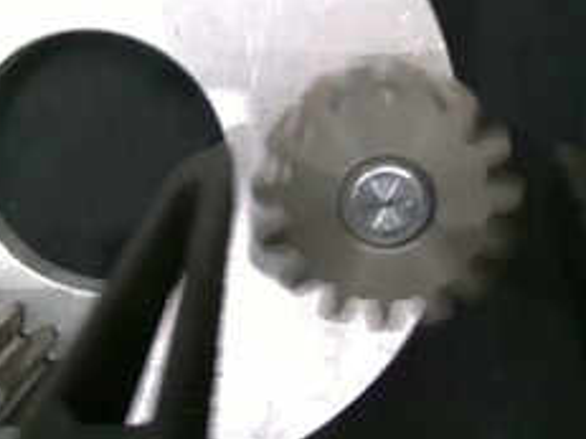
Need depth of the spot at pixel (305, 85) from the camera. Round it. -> about 15 cm
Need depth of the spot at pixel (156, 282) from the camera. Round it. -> about 10 cm
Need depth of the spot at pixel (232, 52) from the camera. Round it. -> about 15 cm
